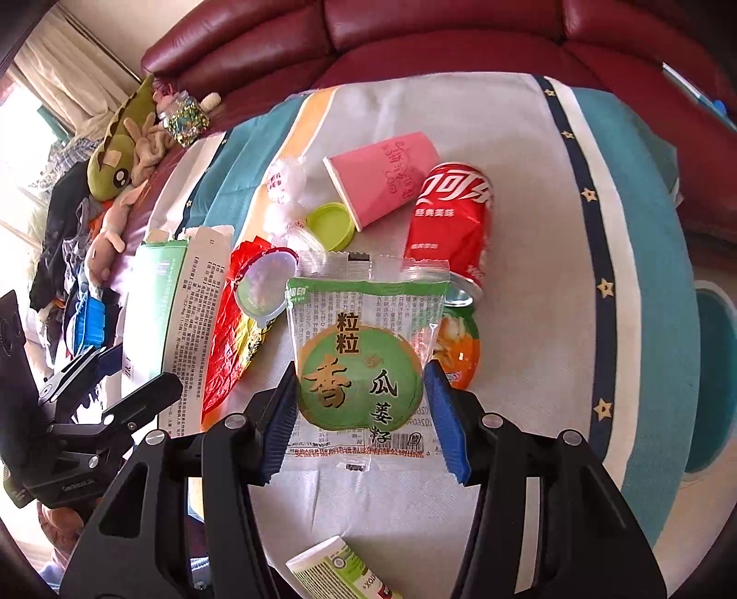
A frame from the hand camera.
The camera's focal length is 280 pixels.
Input: In the image, is the green lid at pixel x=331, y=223 up or down from the green round label?
Output: Up.
Input: If the green lid were pushed to the green round label, would it move closer to the viewer or farther from the viewer?
Output: Closer.
Input: Is the green round label too wide to grasp if the fingers open to 10 centimetres?
Output: No.
